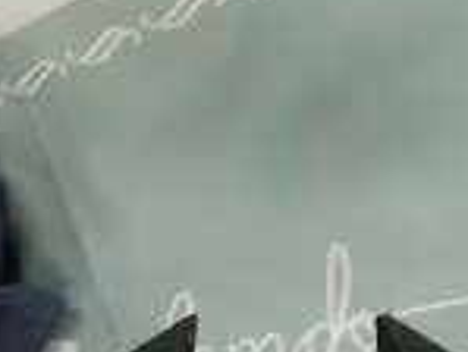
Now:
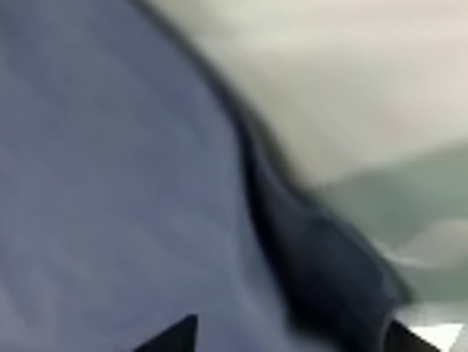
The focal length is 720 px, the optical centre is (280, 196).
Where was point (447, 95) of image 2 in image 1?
out of view
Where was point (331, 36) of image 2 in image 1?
out of view
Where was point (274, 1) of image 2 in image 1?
out of view
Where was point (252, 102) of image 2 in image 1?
out of view
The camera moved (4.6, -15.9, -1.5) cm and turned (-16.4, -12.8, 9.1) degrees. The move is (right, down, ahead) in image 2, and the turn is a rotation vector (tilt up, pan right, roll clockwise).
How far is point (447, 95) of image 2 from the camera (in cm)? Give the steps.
Same point in image 1: out of view, so can't triangulate
Depth ≈ 14.2 cm
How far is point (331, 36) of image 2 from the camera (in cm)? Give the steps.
Same point in image 1: out of view, so can't triangulate
Depth ≈ 15.0 cm
